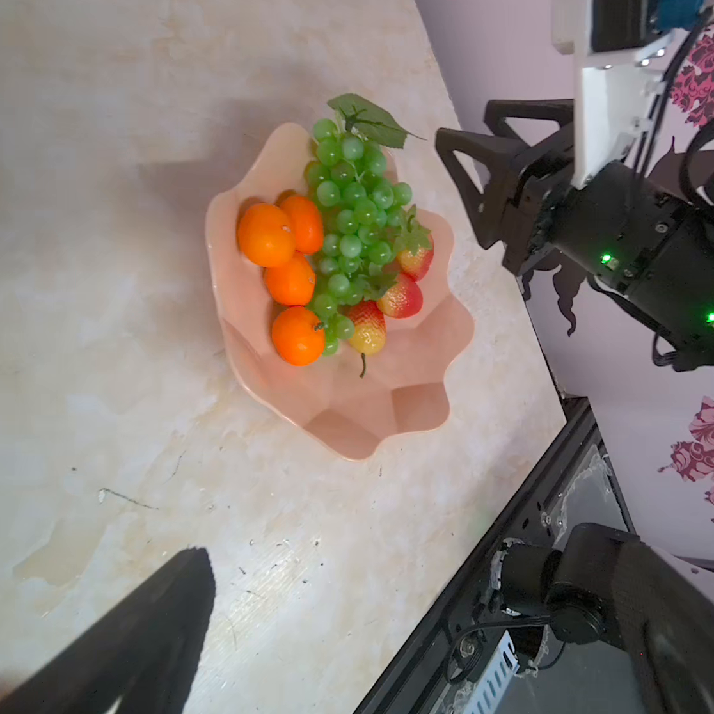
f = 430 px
**Question:** You're looking through the wrist camera. How would you move to aim straight at the small orange fruit at column 265, row 234?
**Answer:** Approximately 9.8 cm left and 1.1 cm up.

**Question:** You're looking through the wrist camera. How would you move to aim straight at the small round orange tangerine at column 299, row 208?
**Answer:** Approximately 8.3 cm left and 1.9 cm up.

**Question:** how much further does the gripper need to advance to be level with the small orange fruit at column 265, row 234
**Answer:** Around 23.1 cm forward.

**Question:** Is the fruit bowl at column 350, row 410 less than 20 cm from the gripper's fingertips? (Y/N)
**Answer:** N

